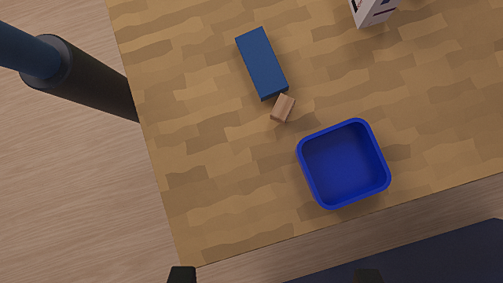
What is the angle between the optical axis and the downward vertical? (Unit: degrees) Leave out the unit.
6
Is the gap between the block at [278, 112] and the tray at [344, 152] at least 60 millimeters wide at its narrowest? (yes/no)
no
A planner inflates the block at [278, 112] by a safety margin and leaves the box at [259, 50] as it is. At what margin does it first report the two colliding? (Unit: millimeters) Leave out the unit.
6
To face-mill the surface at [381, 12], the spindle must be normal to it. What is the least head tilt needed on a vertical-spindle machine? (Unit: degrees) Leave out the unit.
90
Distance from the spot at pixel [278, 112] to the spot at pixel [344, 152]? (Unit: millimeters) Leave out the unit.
114
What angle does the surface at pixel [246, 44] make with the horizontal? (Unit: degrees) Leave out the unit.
0
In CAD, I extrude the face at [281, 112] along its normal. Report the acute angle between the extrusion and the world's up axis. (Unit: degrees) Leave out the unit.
0
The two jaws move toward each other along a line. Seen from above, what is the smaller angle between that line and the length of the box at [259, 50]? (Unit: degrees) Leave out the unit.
66
